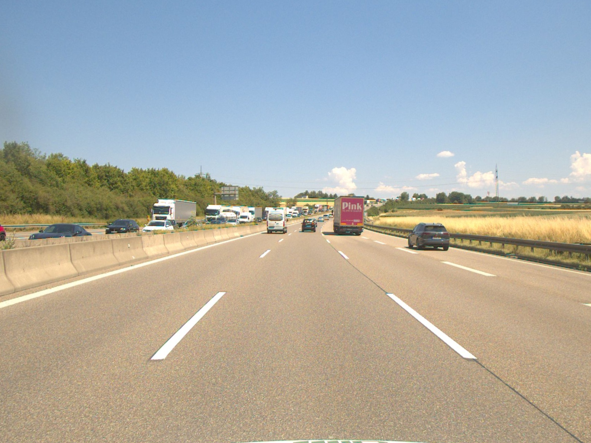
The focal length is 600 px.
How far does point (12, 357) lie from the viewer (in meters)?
6.64

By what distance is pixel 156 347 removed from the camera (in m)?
7.09

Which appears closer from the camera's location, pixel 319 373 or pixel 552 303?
pixel 319 373

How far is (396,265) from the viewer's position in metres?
20.4

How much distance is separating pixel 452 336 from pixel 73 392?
4.85 meters

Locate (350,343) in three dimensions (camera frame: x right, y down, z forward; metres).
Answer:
(0.68, 1.45, 7.43)

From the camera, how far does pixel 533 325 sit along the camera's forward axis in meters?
8.91

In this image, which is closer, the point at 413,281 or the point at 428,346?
the point at 428,346

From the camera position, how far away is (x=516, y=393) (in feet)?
17.5

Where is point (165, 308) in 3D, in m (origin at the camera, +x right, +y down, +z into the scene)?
(-2.21, 1.42, 10.26)

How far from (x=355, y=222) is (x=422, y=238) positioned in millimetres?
29027

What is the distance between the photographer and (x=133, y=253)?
69.4 feet

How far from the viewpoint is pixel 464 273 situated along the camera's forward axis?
17.8 metres

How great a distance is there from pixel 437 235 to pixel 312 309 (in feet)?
73.8

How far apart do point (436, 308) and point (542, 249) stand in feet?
57.1

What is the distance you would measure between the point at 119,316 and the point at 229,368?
398 centimetres

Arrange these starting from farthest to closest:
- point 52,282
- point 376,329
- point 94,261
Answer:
point 94,261 → point 52,282 → point 376,329

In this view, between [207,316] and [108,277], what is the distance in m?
6.83

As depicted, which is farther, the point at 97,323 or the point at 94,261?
the point at 94,261

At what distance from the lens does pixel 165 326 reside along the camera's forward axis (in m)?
8.73

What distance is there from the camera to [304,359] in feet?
21.6

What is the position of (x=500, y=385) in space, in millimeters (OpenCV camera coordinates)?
(1973, 1499, 5721)

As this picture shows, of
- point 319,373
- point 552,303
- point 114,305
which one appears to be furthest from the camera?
point 552,303
